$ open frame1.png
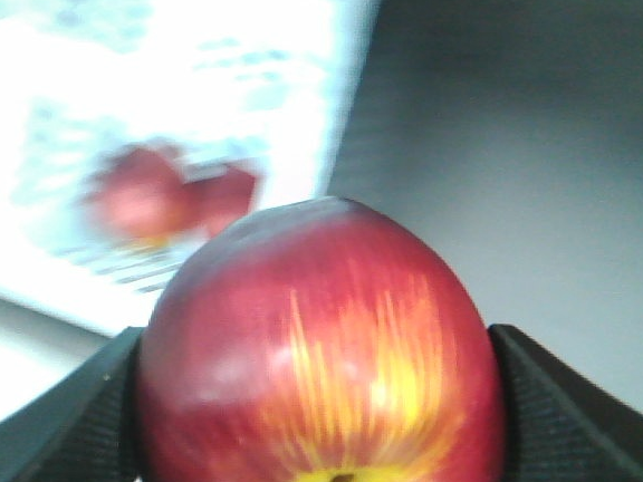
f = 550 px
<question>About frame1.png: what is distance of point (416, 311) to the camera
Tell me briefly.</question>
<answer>That's 3.8 inches.</answer>
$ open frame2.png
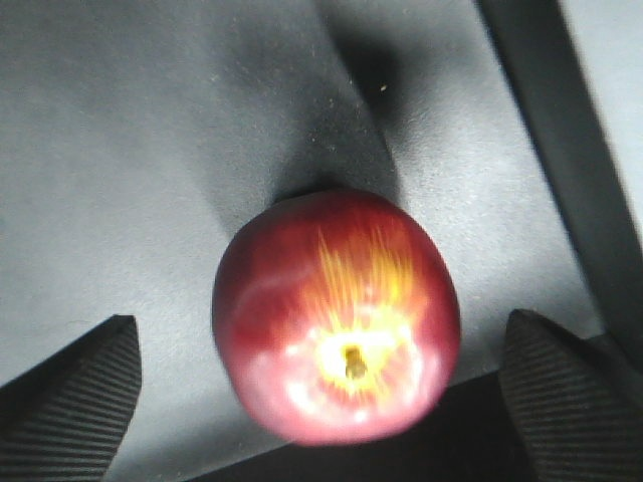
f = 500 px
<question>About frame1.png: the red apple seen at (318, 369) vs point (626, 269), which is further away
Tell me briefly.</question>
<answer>Point (626, 269) is further away.</answer>
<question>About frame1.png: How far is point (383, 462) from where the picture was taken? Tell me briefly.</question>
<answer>3.6 inches, roughly.</answer>
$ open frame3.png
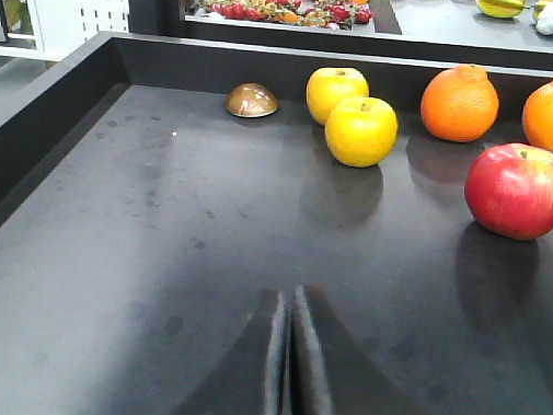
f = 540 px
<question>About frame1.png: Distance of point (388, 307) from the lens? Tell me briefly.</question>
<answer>That's 3.7 inches.</answer>
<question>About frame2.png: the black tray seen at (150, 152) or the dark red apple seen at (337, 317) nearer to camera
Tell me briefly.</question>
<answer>The dark red apple is the nearer one.</answer>
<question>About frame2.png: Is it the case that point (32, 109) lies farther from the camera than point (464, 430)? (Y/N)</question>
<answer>N.</answer>
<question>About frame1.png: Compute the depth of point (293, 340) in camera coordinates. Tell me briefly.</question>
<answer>Somewhere near 3.5 inches.</answer>
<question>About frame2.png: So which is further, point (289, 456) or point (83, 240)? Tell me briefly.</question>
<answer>My answer is point (289, 456).</answer>
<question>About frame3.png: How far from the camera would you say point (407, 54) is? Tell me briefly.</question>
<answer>Roughly 33.7 inches from the viewpoint.</answer>
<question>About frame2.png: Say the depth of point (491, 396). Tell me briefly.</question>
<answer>8.2 inches or so.</answer>
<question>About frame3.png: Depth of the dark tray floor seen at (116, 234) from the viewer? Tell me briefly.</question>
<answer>Approximately 19.8 inches.</answer>
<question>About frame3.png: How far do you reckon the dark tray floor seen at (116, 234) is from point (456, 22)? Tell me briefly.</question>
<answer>About 39.2 inches.</answer>
